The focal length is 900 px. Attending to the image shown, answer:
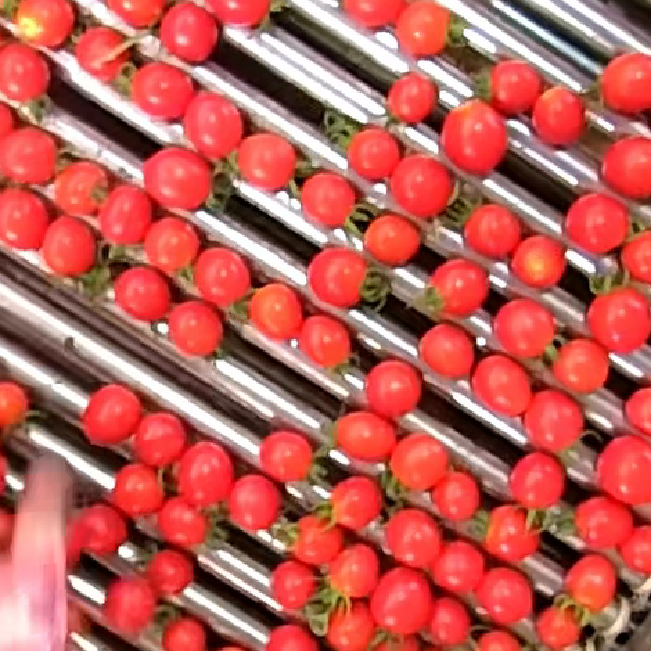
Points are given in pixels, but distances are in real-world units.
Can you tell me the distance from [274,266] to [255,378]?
0.206 ft

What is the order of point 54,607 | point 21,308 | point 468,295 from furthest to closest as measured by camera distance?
point 21,308 > point 468,295 > point 54,607

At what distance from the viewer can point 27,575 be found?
1.319ft

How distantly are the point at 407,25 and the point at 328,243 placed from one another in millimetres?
115

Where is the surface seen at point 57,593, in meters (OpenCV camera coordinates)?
(-0.118, 0.118, 0.407)

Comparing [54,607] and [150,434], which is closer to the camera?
[54,607]

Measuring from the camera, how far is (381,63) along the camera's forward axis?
449 millimetres

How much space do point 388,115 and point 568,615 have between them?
279mm

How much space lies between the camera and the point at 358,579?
491mm

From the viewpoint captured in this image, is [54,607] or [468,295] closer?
[54,607]

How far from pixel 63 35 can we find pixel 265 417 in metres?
0.220

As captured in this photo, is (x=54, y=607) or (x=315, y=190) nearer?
(x=54, y=607)

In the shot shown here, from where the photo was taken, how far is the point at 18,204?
0.466 metres

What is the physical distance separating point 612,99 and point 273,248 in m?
0.184

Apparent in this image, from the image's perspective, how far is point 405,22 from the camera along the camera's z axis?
43.1cm

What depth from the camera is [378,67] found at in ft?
1.468

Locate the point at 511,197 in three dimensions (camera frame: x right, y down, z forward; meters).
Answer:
(0.094, -0.065, 0.453)

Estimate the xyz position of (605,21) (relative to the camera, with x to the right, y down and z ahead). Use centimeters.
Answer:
(13.7, -14.9, 43.3)

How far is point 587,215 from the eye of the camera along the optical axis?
0.438 metres

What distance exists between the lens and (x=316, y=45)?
449 mm

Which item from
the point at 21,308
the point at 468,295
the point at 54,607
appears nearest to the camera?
the point at 54,607

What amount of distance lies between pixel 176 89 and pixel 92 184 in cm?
6.4

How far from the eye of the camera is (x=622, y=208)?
1.433 ft
